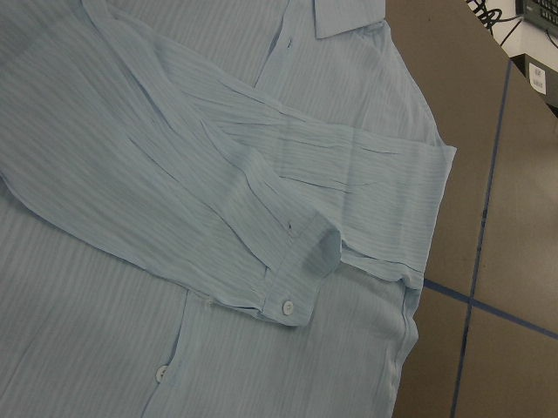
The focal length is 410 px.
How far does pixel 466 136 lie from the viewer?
576 mm

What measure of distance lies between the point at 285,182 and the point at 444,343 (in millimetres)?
335

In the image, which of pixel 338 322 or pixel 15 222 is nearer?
pixel 15 222

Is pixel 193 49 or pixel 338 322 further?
pixel 338 322

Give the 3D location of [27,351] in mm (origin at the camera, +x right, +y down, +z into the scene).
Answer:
(-156, 87, 250)

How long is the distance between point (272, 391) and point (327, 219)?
163 millimetres

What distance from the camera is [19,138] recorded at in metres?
0.242

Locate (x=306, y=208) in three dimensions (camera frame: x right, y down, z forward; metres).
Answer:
(0.025, -0.003, 0.374)

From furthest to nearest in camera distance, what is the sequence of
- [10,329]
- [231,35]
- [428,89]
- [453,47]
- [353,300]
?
[453,47], [428,89], [353,300], [231,35], [10,329]

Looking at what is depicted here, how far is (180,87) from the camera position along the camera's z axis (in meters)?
0.312

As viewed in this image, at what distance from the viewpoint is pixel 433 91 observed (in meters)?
0.526

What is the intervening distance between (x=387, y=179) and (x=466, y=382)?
326 mm

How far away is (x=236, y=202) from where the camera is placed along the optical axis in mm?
336

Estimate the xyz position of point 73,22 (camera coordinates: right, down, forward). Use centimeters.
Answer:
(-13.6, -12.5, 26.6)

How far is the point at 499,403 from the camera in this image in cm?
62.7

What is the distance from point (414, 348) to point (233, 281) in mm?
280

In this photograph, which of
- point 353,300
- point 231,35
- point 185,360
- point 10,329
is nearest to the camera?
point 10,329

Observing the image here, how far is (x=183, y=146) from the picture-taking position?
1.021ft

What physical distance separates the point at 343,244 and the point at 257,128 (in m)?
0.146

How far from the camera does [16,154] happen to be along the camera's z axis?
0.241 meters

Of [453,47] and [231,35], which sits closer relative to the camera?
[231,35]

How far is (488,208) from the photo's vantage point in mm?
613

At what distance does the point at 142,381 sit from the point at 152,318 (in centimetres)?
4.5
